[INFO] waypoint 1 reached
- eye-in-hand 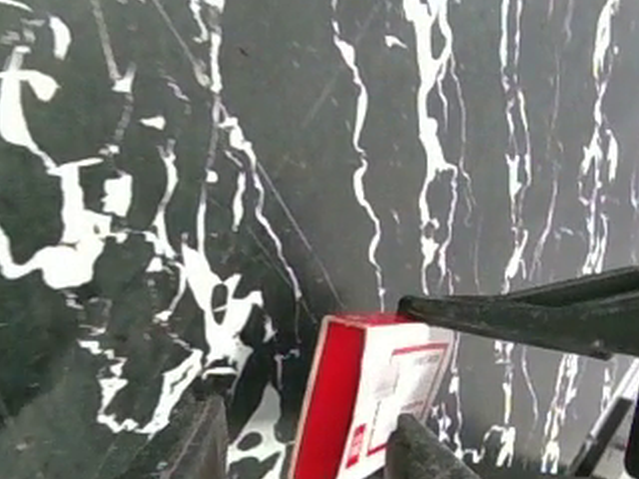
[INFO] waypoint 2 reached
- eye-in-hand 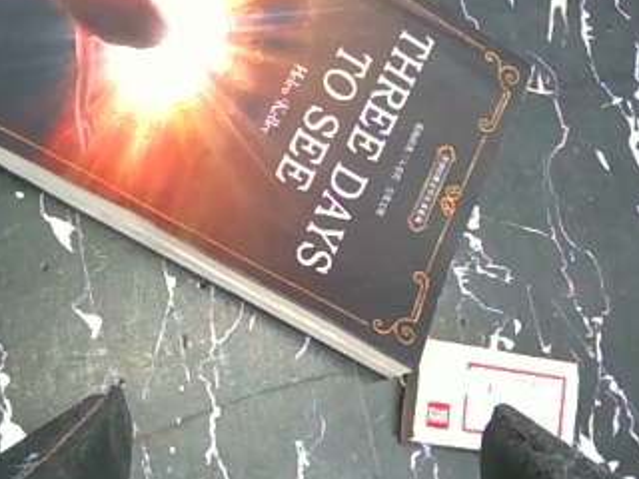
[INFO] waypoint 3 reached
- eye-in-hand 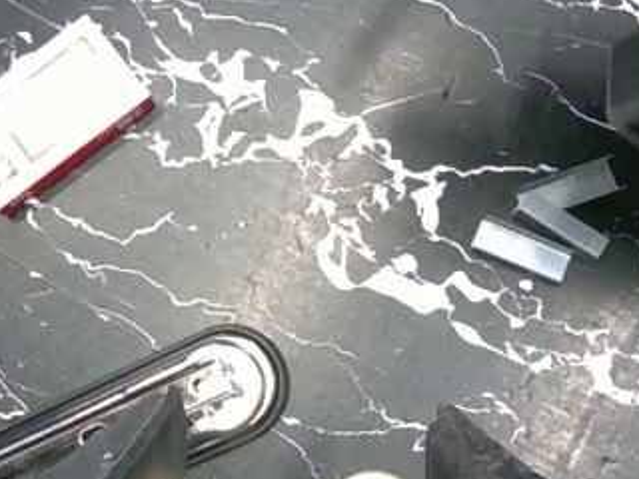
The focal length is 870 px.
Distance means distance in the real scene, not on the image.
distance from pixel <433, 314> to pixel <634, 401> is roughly 7.6 cm
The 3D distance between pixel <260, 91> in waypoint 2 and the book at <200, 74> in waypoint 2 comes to 2.3 cm.
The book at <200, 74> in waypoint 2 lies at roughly 31.7 cm from the camera.
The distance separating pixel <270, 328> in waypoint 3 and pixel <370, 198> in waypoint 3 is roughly 5.9 cm.
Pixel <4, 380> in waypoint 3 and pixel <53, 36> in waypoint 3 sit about 12.8 cm from each other.
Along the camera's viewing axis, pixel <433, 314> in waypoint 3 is 30.5 cm out.
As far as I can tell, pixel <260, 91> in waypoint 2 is 32.3 cm from the camera.
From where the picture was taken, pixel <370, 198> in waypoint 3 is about 31.3 cm away.
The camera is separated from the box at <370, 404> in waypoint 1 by 19.8 cm.
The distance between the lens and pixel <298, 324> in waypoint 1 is 22.0 cm.
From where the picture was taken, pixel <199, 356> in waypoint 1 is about 18.9 cm away.
